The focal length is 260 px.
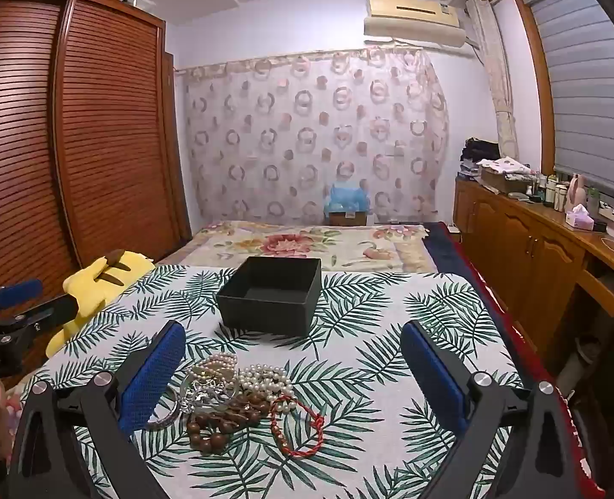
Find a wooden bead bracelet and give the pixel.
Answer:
(220, 425)

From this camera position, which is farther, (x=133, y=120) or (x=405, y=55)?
(x=405, y=55)

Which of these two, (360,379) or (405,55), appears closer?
(360,379)

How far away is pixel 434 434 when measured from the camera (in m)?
0.187

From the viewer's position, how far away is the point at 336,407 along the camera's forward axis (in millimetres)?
237

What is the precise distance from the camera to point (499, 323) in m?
0.672

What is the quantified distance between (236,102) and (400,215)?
5.724 ft

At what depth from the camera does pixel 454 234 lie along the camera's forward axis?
2025 millimetres

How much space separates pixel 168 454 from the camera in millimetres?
171

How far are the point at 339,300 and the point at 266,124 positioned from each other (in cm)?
203.0

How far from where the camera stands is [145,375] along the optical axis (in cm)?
7.1

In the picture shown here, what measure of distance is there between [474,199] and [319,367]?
1.974 meters

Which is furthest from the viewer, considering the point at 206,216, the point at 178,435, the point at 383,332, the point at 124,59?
the point at 206,216

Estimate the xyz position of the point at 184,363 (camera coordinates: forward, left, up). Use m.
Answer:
(0.294, 0.159, -0.151)

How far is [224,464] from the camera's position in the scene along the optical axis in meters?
0.173

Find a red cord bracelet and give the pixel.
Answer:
(297,427)

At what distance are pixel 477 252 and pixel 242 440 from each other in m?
2.015

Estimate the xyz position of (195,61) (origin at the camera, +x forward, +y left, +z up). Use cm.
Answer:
(183.1, 102.5, 178.5)

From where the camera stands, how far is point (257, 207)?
2.341 meters
